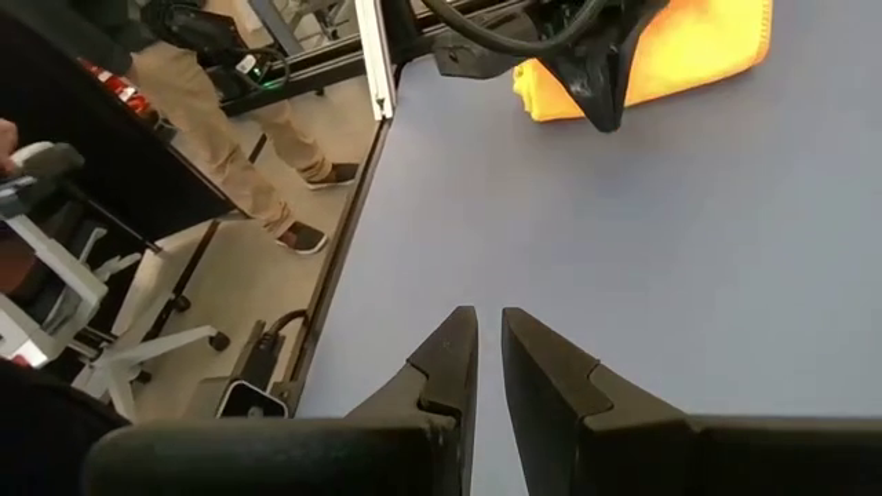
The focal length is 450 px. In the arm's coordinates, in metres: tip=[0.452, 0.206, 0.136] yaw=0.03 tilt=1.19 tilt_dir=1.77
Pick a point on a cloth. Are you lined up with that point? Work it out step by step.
Cloth: at (706, 36)
Going straight down, the gripper lands at: (583, 488)
Gap right in the image ≈ 0.142 m
Gap up in the image ≈ 0.245 m
Image right, in the arm's axes = (cos(yaw), sin(yaw)) = (cos(0.03), sin(0.03)) = (1.000, 0.030)
Image up, in the arm's axes = (-sin(yaw), cos(yaw)) = (-0.030, 1.000)
Move = gap right · image right + gap up · image up = 0.142 · (1.000, 0.030) + 0.245 · (-0.030, 1.000) = (0.135, 0.249) m
Target = tip + move = (0.452, 0.206) + (0.135, 0.249) = (0.587, 0.455) m
Distance to move = √(0.135² + 0.249²) = 0.283 m
Lined up (within 0.02 m)? 0.283 ≥ 0.02, so no
